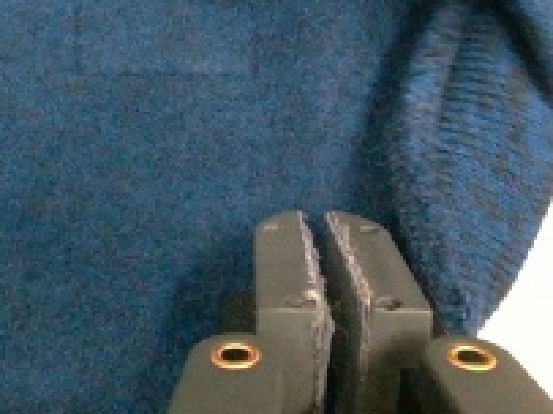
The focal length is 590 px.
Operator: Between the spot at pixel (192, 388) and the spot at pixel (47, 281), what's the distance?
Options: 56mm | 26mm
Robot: 56mm
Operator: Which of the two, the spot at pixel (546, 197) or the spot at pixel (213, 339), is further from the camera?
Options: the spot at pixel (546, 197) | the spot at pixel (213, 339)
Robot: the spot at pixel (546, 197)
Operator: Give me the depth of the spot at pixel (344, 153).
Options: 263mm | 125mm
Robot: 125mm
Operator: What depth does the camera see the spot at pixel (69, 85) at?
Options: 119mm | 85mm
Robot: 119mm
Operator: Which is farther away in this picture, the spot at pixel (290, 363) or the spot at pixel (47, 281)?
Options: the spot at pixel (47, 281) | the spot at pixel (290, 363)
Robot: the spot at pixel (47, 281)
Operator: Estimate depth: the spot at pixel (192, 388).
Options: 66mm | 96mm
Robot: 66mm
